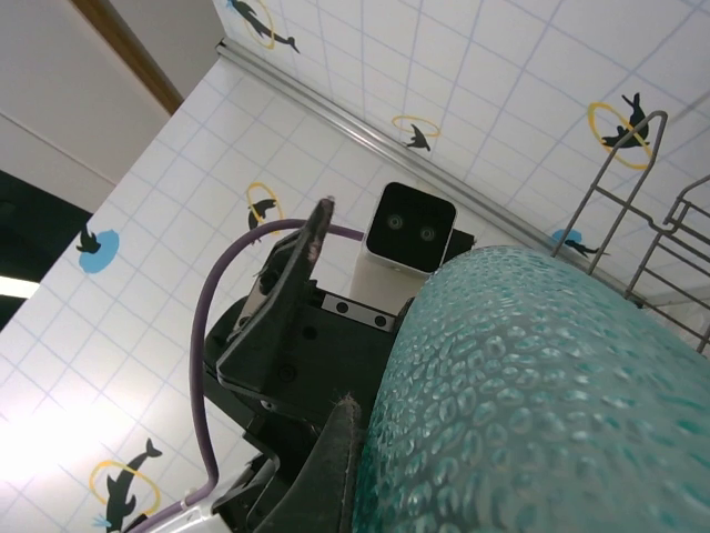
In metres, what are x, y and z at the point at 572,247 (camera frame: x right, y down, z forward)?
(0.384, -0.036, 0.776)

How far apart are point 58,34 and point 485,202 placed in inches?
68.86

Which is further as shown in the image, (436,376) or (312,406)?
(312,406)

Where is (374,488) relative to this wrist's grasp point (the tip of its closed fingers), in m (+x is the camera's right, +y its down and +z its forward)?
(0.000, 0.001, -0.026)

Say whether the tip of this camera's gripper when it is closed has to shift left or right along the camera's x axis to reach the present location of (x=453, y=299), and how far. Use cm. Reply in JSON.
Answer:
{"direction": "right", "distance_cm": 1.9}

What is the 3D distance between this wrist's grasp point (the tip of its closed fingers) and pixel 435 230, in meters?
0.149

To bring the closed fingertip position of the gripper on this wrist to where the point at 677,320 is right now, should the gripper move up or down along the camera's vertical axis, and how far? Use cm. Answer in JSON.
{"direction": "down", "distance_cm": 4.1}

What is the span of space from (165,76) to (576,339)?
2490mm

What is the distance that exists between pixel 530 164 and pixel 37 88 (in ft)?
6.335

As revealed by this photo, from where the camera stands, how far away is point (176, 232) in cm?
84.6

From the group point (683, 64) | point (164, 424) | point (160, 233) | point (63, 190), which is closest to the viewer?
point (683, 64)

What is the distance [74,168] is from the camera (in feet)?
6.883

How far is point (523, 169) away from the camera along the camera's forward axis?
0.663 meters

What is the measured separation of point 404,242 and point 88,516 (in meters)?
0.870

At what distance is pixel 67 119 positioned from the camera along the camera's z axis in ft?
6.167

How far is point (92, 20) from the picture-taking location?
1677mm

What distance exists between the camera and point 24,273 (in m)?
2.546

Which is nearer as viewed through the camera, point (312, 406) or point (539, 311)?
point (539, 311)

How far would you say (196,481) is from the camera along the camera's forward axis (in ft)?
2.536

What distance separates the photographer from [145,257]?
839 millimetres

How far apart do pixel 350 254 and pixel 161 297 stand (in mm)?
370

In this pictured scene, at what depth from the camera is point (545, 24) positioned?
425 mm

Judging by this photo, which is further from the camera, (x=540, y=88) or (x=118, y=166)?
(x=118, y=166)

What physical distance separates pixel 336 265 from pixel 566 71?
499mm

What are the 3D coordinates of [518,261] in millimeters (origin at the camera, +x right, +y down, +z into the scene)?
(38, -1, 103)

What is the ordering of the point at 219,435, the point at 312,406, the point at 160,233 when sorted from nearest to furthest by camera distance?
the point at 312,406
the point at 219,435
the point at 160,233

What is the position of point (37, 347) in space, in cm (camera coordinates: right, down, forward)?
(-61.4, 15.2, 81.7)
